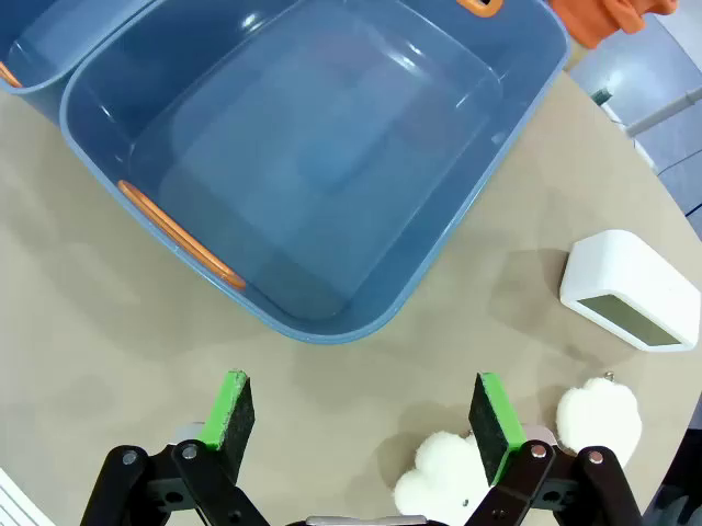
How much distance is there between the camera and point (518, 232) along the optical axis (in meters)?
0.28

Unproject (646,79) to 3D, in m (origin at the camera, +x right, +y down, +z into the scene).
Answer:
(1.466, -0.952, 1.422)

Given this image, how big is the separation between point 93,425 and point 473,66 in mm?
392

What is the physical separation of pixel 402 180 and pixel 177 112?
0.536 ft

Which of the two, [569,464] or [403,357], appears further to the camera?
[403,357]

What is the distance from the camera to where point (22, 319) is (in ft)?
0.71

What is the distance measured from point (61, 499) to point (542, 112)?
501mm

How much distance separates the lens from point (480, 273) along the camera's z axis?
0.27 m

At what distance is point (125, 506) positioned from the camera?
68 millimetres

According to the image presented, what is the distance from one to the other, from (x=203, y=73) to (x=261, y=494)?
0.30m

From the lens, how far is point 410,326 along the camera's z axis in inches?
10.24

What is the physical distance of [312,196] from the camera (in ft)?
0.82

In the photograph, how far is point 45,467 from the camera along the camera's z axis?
0.21 meters

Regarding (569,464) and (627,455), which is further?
(627,455)

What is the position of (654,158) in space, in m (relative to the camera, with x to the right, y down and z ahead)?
(1.430, -0.532, 1.443)

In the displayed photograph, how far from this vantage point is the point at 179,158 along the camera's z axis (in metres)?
0.24

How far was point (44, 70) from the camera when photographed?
227 millimetres

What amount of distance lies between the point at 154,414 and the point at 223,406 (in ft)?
0.52

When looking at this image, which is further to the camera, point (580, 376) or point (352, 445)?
point (580, 376)

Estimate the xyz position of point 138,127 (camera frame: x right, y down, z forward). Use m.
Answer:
(-0.144, -0.097, 0.231)

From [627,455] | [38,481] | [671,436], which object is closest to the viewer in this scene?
[38,481]

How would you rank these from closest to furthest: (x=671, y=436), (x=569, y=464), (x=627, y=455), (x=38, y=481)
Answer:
(x=569, y=464)
(x=38, y=481)
(x=627, y=455)
(x=671, y=436)

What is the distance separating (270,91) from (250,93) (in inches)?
0.55
